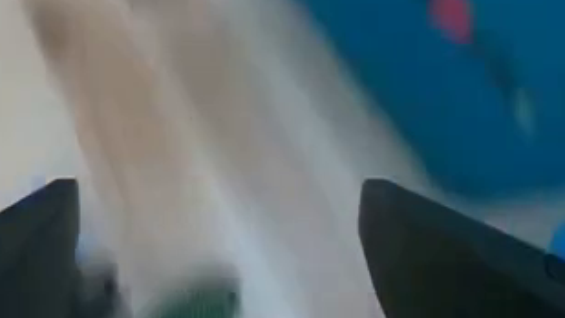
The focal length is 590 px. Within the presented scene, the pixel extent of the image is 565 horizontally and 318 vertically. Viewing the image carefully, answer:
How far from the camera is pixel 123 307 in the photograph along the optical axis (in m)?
0.209

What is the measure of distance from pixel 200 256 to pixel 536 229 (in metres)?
0.135

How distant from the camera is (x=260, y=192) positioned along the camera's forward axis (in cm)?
23.9

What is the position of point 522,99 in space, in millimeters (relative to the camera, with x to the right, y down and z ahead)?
(103, -27, 284)

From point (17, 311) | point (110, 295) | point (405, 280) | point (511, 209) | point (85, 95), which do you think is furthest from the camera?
point (511, 209)

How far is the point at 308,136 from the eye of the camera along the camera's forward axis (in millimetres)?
253

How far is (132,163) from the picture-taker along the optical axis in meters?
0.230

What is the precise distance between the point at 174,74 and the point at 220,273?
0.281 ft

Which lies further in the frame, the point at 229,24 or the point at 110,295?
the point at 229,24

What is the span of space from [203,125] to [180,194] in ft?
0.104

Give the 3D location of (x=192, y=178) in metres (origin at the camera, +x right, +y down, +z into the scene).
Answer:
(-0.036, 0.007, 0.234)

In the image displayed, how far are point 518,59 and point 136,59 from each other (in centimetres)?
17.5

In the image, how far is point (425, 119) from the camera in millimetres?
235

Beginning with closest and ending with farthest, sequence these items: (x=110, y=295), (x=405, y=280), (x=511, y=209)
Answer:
1. (x=405, y=280)
2. (x=110, y=295)
3. (x=511, y=209)

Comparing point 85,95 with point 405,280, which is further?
point 85,95

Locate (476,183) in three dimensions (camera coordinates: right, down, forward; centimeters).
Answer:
(6.8, 0.8, 23.4)

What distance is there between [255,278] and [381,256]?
12.7cm

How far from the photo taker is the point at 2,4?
9.52 inches

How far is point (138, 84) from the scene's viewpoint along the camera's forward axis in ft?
0.798

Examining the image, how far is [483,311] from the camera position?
0.080 m

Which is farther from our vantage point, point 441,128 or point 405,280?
point 441,128

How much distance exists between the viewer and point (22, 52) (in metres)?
0.236

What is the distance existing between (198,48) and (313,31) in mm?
54
